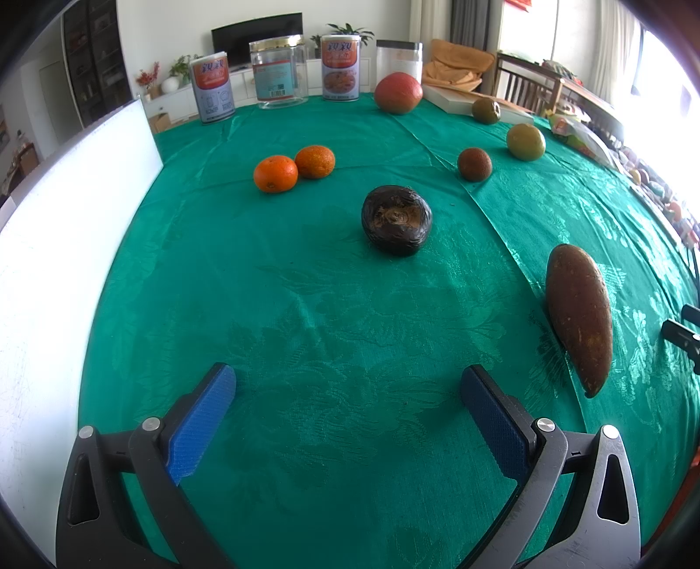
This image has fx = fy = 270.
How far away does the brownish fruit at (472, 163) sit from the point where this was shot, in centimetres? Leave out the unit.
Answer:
19.5
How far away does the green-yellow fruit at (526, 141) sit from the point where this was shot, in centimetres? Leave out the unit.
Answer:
23.0
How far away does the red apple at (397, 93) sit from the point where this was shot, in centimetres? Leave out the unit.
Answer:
28.4
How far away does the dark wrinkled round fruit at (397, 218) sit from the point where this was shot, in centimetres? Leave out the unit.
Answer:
14.3
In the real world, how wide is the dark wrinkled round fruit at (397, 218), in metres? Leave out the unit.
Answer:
0.041
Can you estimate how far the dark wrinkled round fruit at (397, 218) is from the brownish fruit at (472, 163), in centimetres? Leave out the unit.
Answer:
11.8
